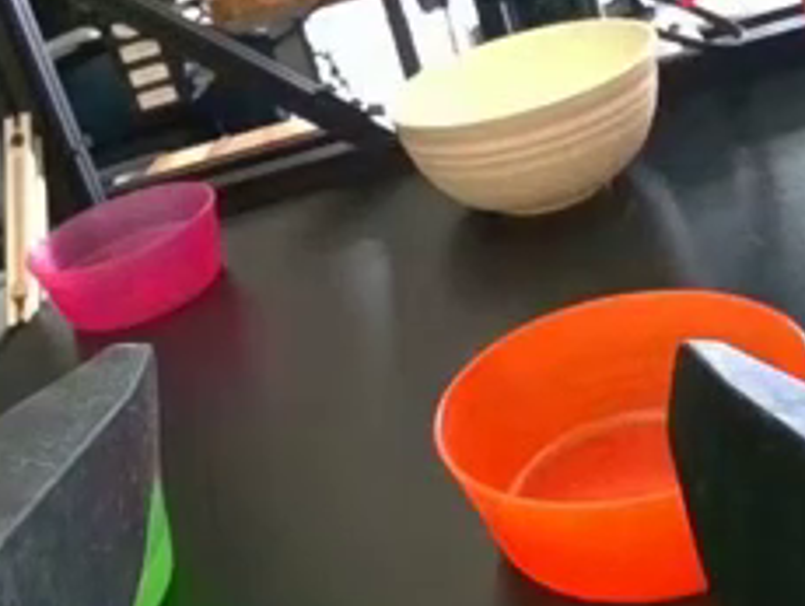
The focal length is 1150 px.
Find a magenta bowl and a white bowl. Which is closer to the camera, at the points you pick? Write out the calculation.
Magenta bowl: pixel (124, 264), depth: about 67.5 cm
White bowl: pixel (523, 124), depth: about 59.3 cm
Depths: 59.3 < 67.5
Closer to the camera: white bowl
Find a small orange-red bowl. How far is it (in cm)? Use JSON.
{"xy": [554, 408], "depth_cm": 43.0}
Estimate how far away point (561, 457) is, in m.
0.422
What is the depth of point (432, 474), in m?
0.447
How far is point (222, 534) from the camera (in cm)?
45.4
